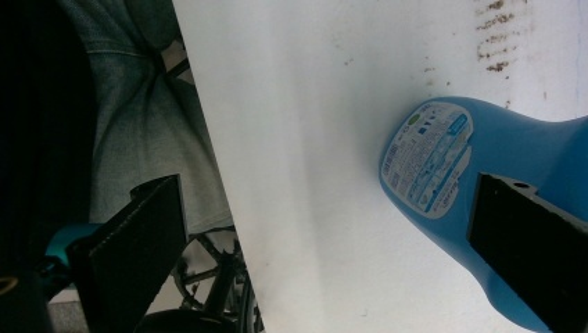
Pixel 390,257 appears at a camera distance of 28.0 cm.
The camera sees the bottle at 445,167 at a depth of 16.2 cm.
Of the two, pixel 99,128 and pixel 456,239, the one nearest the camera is pixel 456,239.
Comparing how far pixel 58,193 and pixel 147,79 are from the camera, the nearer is pixel 58,193.
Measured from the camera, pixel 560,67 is 23.9 cm away.
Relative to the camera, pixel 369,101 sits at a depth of 24.6 cm.
